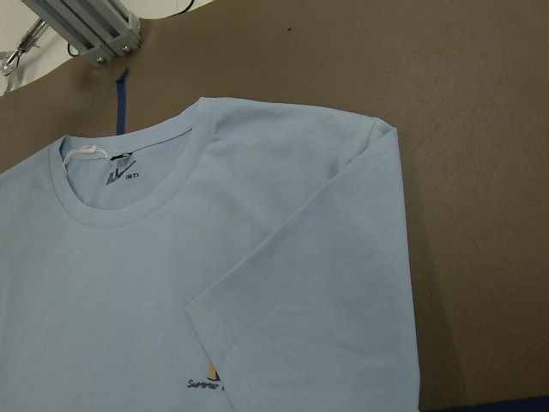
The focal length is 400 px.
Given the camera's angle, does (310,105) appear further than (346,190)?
Yes

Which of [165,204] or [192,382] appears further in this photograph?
[165,204]

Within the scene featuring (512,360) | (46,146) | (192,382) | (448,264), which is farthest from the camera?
(46,146)

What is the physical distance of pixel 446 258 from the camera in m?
0.25

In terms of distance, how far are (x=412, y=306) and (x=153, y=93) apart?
1.023ft

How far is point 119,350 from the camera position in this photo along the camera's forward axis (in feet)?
1.01

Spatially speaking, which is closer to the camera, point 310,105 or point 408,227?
point 408,227

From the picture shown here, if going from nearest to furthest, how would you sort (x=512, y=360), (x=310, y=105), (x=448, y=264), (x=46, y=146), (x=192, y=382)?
1. (x=512, y=360)
2. (x=448, y=264)
3. (x=192, y=382)
4. (x=310, y=105)
5. (x=46, y=146)

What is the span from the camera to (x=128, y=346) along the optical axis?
12.07 inches

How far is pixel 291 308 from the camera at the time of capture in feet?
0.89

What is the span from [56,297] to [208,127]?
201 millimetres

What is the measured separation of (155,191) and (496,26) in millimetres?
303

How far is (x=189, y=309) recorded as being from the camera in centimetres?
29.8

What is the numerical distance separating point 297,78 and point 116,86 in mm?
203

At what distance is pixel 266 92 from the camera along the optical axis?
34.9cm

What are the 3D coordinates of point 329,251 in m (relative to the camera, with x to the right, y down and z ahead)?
(0.038, 0.032, 0.276)

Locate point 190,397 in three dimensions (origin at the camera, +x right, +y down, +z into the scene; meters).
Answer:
(-0.059, 0.134, 0.275)

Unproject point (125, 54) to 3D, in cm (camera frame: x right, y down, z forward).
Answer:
(-16.1, -16.1, 42.6)

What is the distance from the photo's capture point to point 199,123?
35.8 centimetres

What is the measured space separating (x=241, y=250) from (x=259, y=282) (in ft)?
0.10

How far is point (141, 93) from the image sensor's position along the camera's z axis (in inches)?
15.89

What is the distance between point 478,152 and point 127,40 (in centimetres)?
34.9

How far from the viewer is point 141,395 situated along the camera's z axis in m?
0.29
